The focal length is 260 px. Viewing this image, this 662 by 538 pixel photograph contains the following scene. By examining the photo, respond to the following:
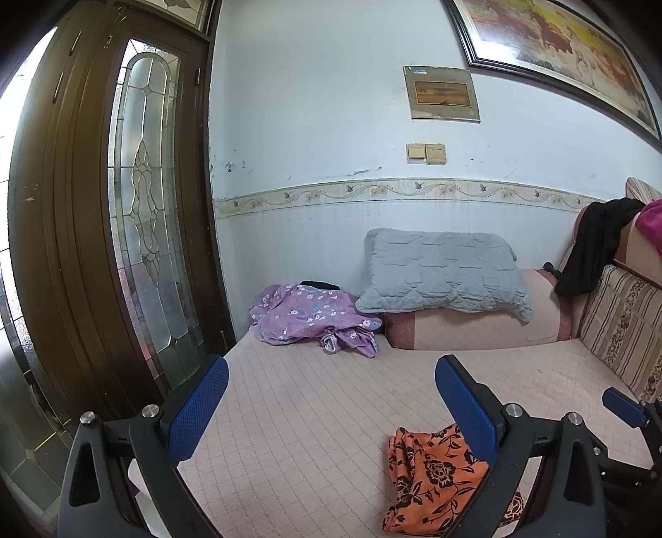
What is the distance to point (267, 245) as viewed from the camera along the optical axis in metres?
1.250

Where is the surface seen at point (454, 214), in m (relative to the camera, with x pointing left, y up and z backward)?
(-0.542, 0.307, -0.985)

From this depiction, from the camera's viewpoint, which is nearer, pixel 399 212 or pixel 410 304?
pixel 410 304

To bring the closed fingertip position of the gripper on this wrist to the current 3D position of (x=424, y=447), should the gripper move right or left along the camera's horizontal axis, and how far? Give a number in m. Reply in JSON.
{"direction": "right", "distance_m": 0.180}

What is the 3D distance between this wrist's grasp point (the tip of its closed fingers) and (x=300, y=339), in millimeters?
783

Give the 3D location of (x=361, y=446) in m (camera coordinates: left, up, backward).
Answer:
(-0.066, -0.345, -0.460)

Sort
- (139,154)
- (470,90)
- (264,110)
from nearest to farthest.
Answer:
(139,154)
(470,90)
(264,110)

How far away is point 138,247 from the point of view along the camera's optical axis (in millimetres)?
756

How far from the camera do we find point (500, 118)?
785 millimetres

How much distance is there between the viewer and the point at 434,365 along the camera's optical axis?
725mm

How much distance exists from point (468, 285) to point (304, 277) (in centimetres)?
77.4

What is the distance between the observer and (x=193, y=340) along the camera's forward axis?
1.055 meters

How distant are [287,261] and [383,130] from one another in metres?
0.780

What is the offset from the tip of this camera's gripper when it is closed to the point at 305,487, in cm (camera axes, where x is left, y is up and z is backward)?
(4.7, -34.5, -23.0)

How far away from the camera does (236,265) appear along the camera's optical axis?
1.328 m

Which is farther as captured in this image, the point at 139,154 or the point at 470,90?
the point at 470,90

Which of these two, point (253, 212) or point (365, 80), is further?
point (253, 212)

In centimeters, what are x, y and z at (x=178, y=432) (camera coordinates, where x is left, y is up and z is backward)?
(5.2, -5.0, -6.4)

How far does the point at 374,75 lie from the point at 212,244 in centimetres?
115.2

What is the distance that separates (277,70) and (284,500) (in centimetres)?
163.1

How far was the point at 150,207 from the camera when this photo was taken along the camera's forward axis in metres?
0.793

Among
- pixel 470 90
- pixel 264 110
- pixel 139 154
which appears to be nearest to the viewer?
pixel 139 154

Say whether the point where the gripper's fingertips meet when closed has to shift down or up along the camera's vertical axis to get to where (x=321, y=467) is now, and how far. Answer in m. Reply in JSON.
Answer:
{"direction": "down", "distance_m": 0.329}

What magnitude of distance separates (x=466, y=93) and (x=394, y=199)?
2.175 ft

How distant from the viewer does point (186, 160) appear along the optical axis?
94.9cm

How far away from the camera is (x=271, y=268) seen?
1.288 m

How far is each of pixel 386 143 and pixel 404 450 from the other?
1.101 metres
